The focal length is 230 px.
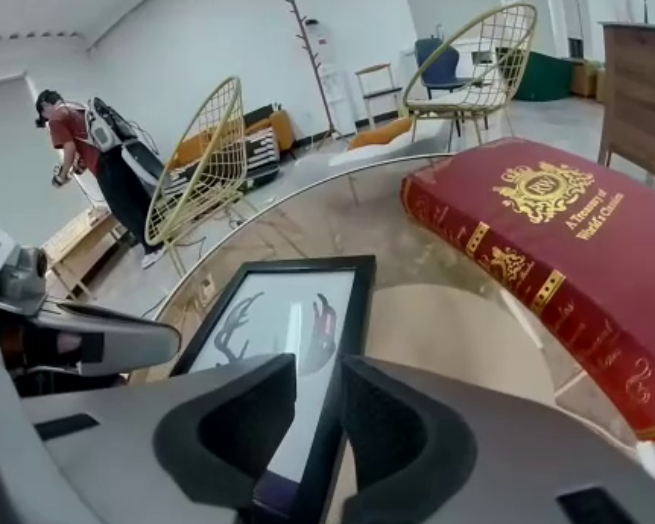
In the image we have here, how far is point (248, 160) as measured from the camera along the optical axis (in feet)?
7.518

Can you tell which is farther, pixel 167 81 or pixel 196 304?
pixel 167 81

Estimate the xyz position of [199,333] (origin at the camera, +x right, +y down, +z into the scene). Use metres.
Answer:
(-0.120, 0.070, 0.198)

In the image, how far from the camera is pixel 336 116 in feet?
7.766

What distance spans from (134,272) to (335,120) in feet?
8.532

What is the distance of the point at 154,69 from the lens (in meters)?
1.967

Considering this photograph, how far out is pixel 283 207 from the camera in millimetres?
404

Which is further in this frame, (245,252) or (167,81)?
(167,81)

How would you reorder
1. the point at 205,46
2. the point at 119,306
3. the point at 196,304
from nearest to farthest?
the point at 196,304 < the point at 119,306 < the point at 205,46

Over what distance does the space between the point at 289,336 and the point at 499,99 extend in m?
0.911

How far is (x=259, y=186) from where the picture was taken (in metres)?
2.028

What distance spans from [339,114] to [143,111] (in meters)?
2.804

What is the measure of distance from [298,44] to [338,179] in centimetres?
288.7

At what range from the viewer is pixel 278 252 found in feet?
1.304

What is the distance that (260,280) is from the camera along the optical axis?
0.232 meters

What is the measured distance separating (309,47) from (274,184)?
4.748ft

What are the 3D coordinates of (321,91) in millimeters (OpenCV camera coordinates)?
(-50, -1751, 2008)

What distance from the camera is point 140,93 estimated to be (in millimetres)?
2136

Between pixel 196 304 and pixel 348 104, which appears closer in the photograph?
pixel 196 304

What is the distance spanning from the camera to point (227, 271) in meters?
0.347

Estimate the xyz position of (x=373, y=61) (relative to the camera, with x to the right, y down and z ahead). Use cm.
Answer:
(56.4, -233.8, 211.0)

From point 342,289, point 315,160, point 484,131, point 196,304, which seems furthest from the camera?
point 484,131

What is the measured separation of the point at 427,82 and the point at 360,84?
864mm
